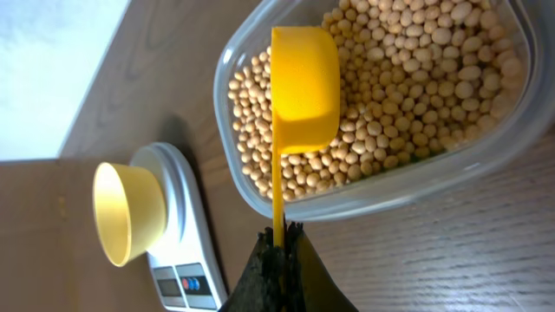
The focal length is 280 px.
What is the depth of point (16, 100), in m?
0.619
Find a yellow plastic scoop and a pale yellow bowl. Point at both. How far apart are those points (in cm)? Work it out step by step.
Yellow plastic scoop: at (305, 59), depth ≈ 12.1 cm
Pale yellow bowl: at (130, 204), depth ≈ 28.4 cm
Offset in the image plane ≈ 18.5 cm
Depth offset = 28.4 - 12.1 = 16.3 cm
Distance = √(offset in the image plane² + depth offset²) = √(18.5² + 16.3²) = 24.7 cm
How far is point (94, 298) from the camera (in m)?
0.716
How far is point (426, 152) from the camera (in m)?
0.132
